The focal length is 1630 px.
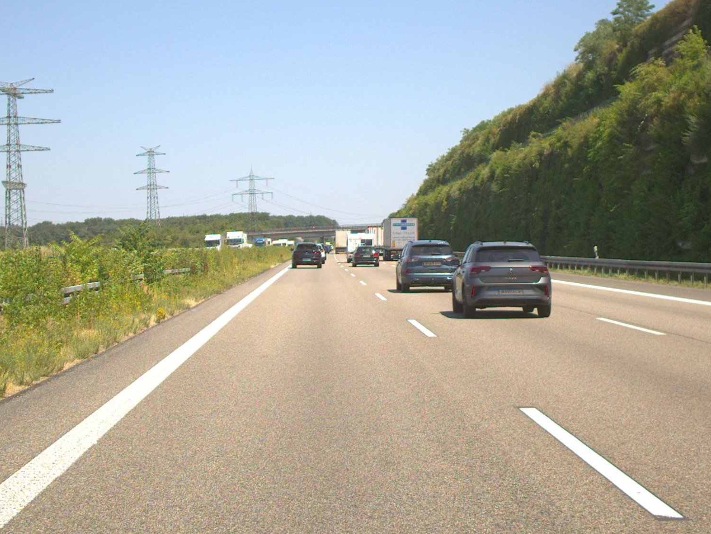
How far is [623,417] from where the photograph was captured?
14.3 metres

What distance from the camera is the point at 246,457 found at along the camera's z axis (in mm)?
11614

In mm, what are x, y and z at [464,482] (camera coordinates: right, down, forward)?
(691, 1360, 10392)

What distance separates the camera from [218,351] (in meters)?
22.8

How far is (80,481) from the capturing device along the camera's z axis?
10.3 metres

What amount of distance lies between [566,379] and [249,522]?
9.59 metres

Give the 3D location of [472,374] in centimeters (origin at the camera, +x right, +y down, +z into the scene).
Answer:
(136, 123, 1896)

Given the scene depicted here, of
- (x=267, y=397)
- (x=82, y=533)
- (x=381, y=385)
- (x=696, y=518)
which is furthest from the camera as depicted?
(x=381, y=385)

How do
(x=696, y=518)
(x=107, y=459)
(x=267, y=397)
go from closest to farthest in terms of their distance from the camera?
(x=696, y=518) → (x=107, y=459) → (x=267, y=397)

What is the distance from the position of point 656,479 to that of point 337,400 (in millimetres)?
5645

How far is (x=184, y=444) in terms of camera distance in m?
12.3

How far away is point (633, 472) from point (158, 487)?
3147 millimetres

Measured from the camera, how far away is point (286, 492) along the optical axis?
9.99 metres

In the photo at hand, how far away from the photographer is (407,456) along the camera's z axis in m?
11.7

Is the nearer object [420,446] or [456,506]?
[456,506]

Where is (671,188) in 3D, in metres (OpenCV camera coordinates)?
(14.92, -3.68, 77.31)

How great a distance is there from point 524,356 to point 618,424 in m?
7.89

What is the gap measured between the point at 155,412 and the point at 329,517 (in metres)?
5.66

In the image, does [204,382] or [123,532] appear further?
[204,382]

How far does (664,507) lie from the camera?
9.44m

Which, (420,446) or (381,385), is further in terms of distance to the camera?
(381,385)

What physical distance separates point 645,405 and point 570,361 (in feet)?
17.8

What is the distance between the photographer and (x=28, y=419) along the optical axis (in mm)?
14013
